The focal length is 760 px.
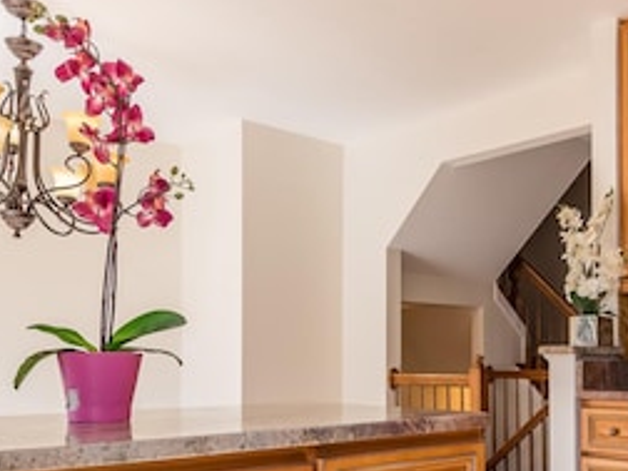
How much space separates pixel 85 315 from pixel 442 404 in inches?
85.3

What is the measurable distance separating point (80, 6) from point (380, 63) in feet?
4.29

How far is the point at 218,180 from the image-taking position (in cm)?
493

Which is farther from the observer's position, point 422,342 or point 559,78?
point 422,342

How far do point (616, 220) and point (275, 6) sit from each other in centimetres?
165

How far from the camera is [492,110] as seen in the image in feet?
13.9

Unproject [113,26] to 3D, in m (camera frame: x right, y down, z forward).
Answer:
(-0.81, -0.86, 3.61)

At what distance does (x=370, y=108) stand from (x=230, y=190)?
987 mm

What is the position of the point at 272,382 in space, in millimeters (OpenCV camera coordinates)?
(-232, 907, 4673)

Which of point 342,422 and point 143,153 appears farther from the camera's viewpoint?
point 143,153

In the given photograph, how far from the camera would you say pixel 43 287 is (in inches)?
182

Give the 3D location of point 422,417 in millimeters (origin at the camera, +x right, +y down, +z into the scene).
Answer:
(229, 383, 1549)

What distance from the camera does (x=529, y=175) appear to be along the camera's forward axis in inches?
202

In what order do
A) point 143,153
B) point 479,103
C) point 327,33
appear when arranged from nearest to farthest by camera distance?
1. point 327,33
2. point 479,103
3. point 143,153

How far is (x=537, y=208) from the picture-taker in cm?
538

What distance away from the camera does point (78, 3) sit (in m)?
3.42

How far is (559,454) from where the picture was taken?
2883 millimetres

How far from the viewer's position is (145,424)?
148cm

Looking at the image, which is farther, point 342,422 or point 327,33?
point 327,33

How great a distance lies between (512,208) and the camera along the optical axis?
523cm

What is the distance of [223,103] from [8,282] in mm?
1528

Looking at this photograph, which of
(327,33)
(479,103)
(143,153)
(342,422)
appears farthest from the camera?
(143,153)

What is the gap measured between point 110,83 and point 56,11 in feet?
6.42
